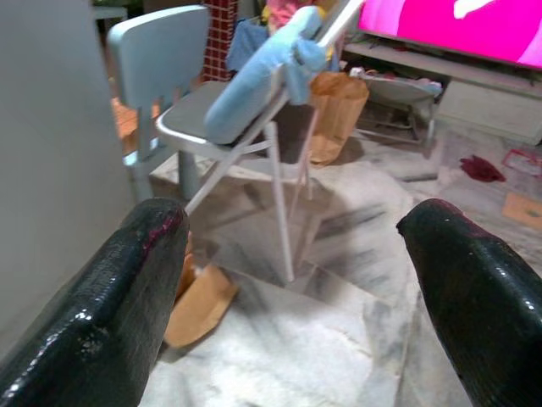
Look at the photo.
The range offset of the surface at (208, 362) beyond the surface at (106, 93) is 23 centimeters.
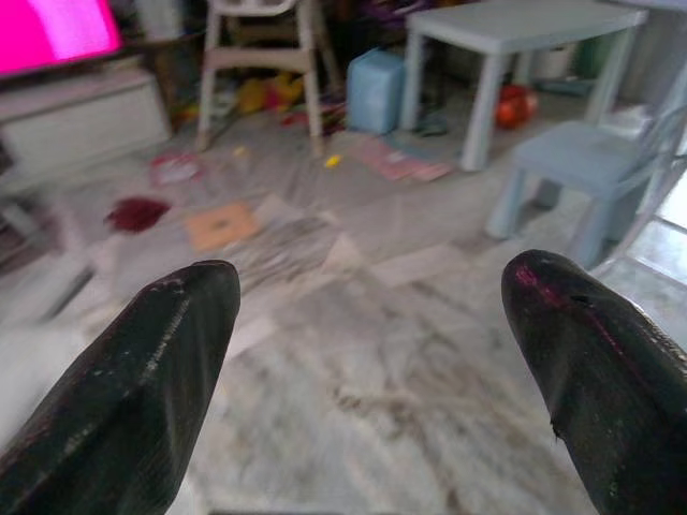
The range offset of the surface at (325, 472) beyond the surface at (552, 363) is 77 centimeters.
